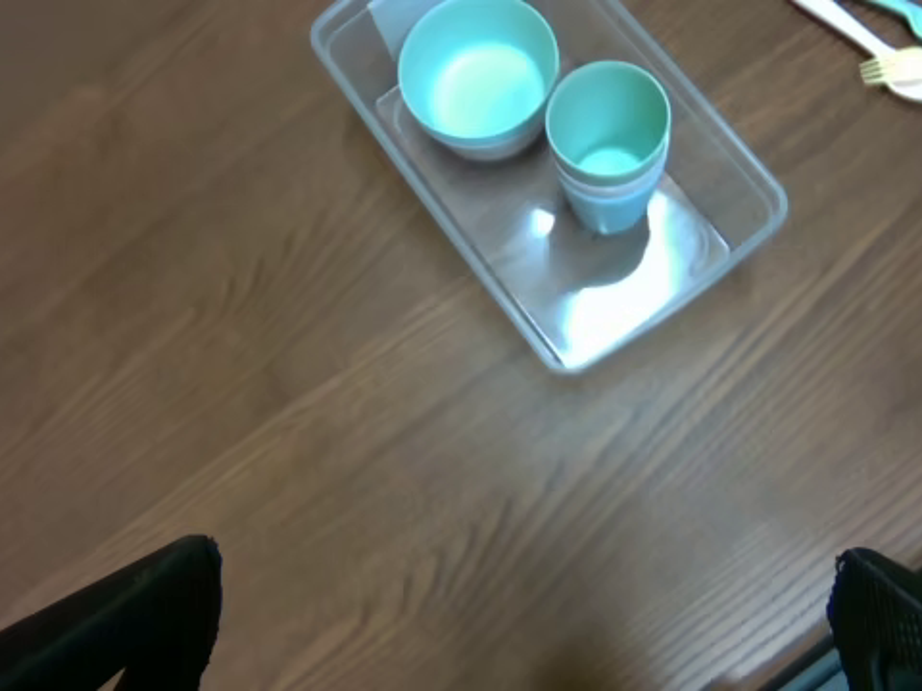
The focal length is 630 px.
What forward advance puts the fingertips level with the container at <584, 286>?
~389 mm.
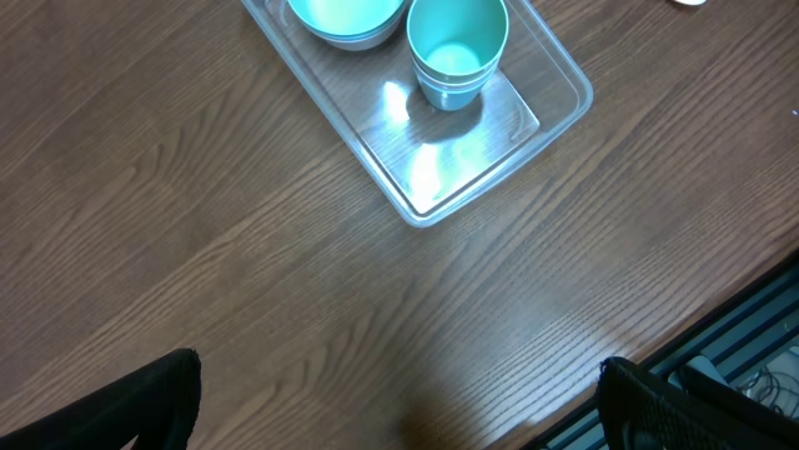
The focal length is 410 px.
What forward advance puts the fingertips level with the small teal cup at <458, 29>?
~324 mm.
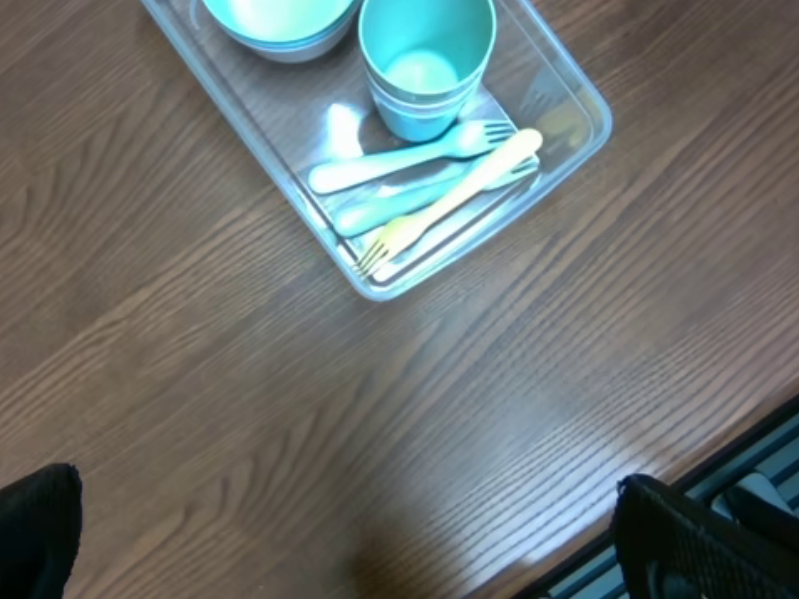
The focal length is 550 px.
What forward advance puts the fingertips level with the small teal cup?
~327 mm.
